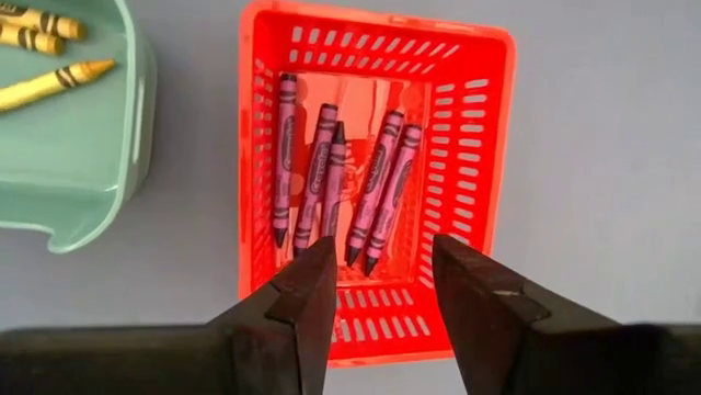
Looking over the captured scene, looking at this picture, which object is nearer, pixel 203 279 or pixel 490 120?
pixel 490 120

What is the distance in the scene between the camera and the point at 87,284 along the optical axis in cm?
18.6

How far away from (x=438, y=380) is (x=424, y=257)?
0.097 m

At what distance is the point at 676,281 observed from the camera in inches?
10.87

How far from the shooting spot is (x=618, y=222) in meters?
0.253

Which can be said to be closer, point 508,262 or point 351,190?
point 351,190

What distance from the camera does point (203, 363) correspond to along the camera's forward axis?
0.036 meters

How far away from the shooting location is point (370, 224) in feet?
0.669

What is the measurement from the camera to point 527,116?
0.222m

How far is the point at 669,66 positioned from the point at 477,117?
0.573 feet

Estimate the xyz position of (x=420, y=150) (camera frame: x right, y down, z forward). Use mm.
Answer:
(42, -27, 208)

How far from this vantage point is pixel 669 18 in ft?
0.754

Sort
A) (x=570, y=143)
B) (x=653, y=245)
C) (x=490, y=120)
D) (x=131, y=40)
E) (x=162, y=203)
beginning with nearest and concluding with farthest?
(x=131, y=40) < (x=490, y=120) < (x=162, y=203) < (x=570, y=143) < (x=653, y=245)

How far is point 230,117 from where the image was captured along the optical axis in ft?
0.608

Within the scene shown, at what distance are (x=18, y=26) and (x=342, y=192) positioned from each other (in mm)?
163

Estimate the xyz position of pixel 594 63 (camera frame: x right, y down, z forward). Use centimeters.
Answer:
(15.6, -8.5, 22.4)

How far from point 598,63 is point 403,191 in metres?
0.152

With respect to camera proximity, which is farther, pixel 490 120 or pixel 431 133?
pixel 431 133

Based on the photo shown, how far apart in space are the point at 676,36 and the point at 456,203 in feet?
0.654

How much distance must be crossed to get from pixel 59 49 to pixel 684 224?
0.407 m

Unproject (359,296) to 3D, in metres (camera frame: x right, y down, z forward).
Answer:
(0.007, 0.057, 0.208)

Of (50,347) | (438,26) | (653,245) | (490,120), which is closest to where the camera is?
(50,347)

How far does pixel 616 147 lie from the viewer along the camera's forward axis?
24.0 cm
